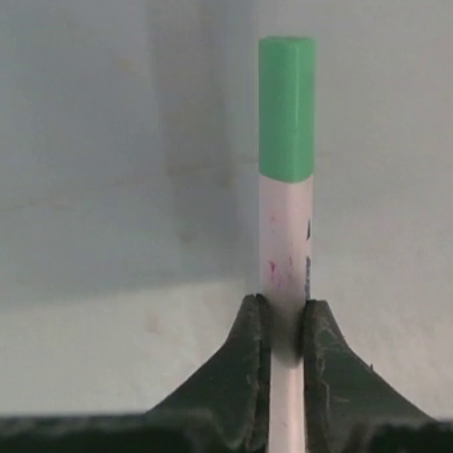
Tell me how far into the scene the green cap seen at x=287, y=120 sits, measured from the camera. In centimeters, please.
12.1 centimeters.
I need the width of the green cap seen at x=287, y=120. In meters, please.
0.012 meters.
